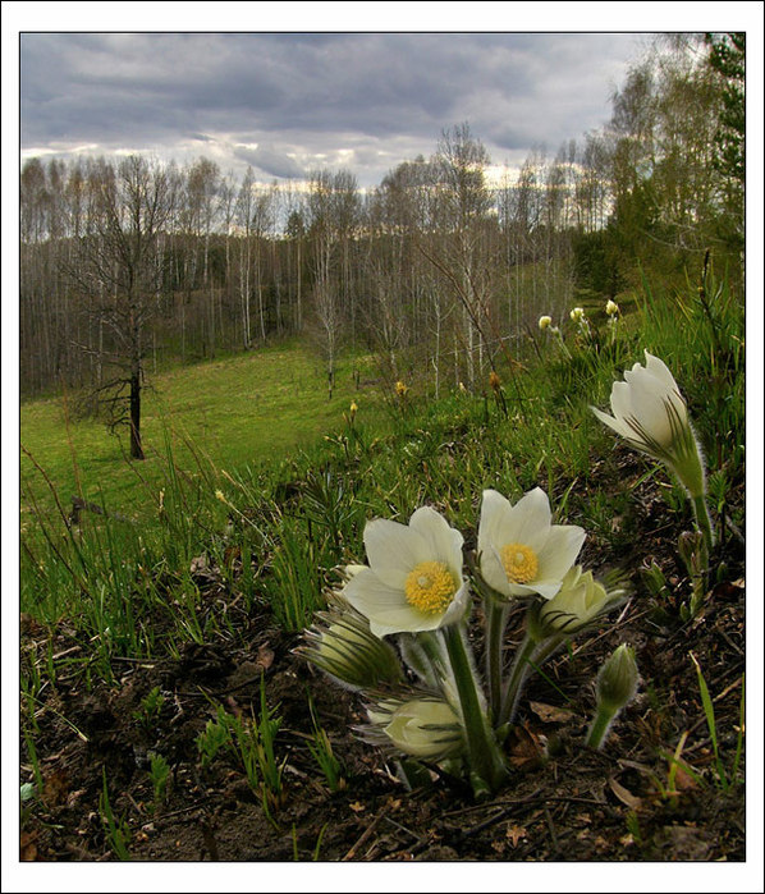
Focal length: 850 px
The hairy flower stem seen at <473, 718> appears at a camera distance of 400 millimetres.
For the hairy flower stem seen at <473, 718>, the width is 11 millimetres.
